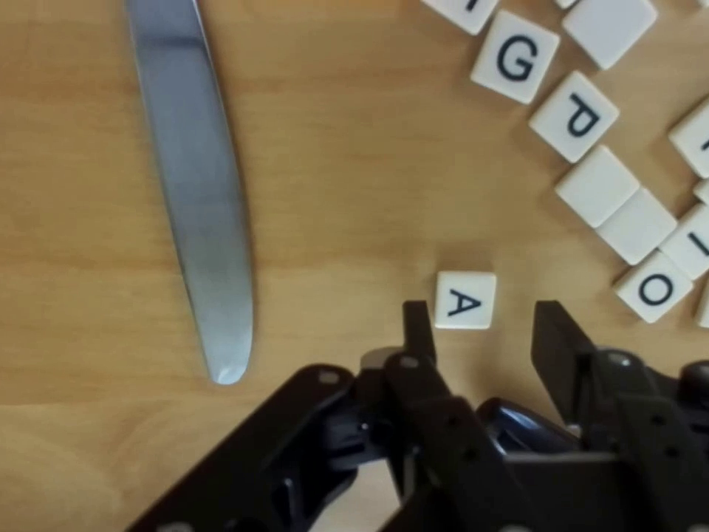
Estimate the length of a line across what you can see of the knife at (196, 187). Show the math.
Actual size ≈ 2.3 cm
Edges: (164, 195), (241, 178)
Size in the image = sqrt((241 - 164)^2 + (195 - 178)^2) = 79 px
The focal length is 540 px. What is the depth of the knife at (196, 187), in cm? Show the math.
Depth = focal length * actual size / size in the image = 540 * 2.3 / 79 = 15.7 cm
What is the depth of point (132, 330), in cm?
17.7
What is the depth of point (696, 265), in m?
0.169
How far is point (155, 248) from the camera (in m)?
0.167
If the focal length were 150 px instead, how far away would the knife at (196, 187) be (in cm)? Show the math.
Depth = focal length * actual size / size in the image = 150 * 2.3 / 79 = 4.4 cm
